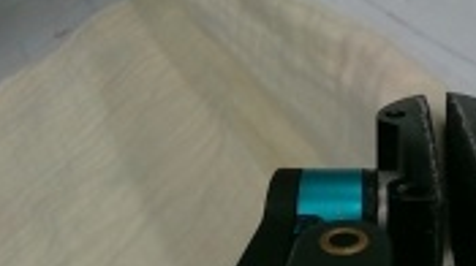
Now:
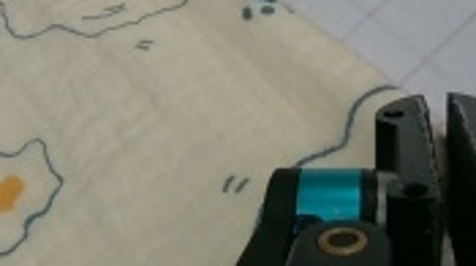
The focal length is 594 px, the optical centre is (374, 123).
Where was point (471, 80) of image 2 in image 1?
out of view
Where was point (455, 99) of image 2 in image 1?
on the gripper
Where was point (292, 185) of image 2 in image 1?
on the gripper
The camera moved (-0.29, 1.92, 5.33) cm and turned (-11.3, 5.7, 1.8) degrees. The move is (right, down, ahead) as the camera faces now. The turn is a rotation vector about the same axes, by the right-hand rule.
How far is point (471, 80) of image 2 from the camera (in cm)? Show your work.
Same point in image 1: out of view, so can't triangulate
Depth ≈ 12.9 cm
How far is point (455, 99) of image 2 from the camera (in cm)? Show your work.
Same point in image 1: it moves with the camera, so can't triangulate
Depth ≈ 9.9 cm
